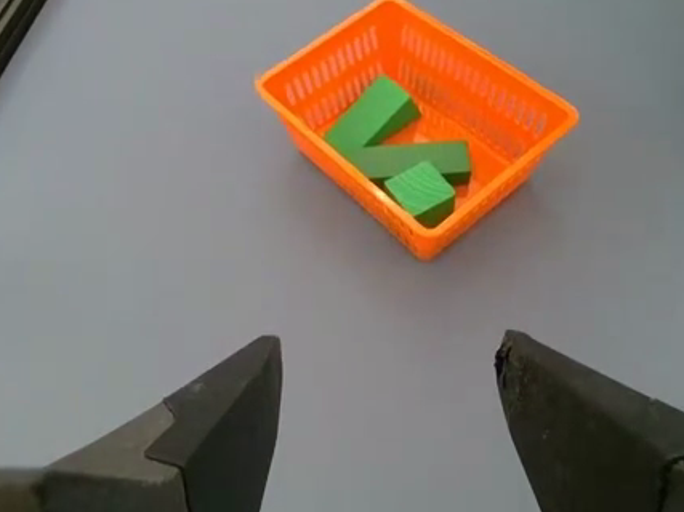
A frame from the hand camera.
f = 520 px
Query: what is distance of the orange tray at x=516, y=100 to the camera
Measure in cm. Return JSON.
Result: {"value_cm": 29.7}
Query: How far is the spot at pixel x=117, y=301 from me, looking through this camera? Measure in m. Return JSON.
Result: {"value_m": 0.319}
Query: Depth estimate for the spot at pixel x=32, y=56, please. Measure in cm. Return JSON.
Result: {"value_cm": 44.4}
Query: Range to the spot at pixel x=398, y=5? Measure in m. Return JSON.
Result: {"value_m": 0.330}
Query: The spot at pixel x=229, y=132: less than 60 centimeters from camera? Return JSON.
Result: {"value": true}
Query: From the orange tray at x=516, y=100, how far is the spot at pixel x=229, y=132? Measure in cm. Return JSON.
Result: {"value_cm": 19.6}
